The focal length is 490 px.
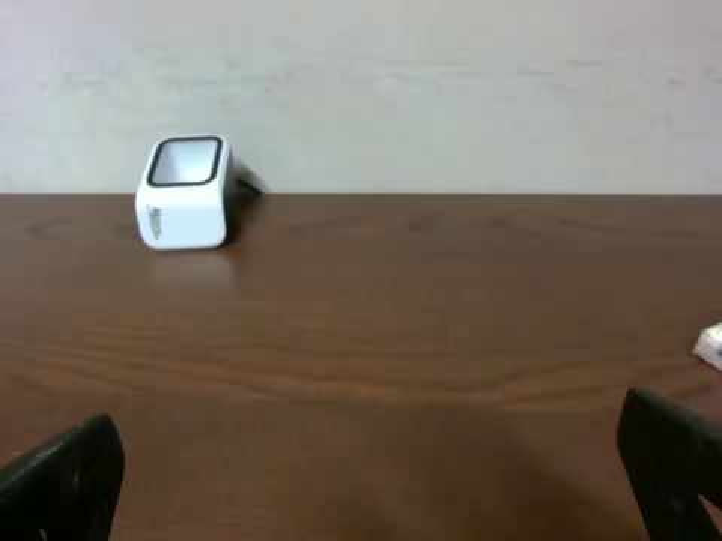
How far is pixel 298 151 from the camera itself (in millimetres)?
578

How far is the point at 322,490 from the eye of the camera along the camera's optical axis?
0.270m

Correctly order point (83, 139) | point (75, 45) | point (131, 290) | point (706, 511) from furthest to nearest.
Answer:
point (83, 139)
point (75, 45)
point (131, 290)
point (706, 511)

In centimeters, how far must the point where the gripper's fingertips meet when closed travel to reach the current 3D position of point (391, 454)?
20.8

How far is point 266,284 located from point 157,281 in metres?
0.106

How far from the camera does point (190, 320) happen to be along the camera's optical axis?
1.315 ft

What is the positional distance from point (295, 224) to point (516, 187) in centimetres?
26.3

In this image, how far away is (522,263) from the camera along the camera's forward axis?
46.2 centimetres

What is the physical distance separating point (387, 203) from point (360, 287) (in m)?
0.184

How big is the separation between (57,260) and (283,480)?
0.367 metres

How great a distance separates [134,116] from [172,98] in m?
0.056

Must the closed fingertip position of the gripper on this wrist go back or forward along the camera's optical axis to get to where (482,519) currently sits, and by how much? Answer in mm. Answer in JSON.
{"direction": "forward", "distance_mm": 158}

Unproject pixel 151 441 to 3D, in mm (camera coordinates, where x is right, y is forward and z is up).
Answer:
(-130, 300, -106)

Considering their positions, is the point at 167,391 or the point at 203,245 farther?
the point at 203,245

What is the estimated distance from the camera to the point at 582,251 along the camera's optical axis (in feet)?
1.568

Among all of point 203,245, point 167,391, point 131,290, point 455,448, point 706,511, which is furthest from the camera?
point 203,245

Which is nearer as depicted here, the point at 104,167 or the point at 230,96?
the point at 230,96

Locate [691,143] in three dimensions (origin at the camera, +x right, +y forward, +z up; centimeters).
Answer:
(36.2, 53.3, 14.0)

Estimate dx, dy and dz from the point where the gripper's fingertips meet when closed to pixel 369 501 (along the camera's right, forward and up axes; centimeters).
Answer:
(0.6, 16.9, -9.1)

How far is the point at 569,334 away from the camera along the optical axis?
375 millimetres

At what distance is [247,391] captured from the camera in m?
0.334

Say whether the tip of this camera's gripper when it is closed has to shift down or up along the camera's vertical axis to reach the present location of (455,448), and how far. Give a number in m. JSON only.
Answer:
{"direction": "down", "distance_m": 0.072}

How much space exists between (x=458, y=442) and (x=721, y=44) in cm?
47.9

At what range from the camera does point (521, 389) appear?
329mm

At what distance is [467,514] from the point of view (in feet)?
0.839

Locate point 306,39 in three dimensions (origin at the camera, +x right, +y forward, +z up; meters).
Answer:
(-0.058, 0.514, 0.245)

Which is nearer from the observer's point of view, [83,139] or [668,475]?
[668,475]
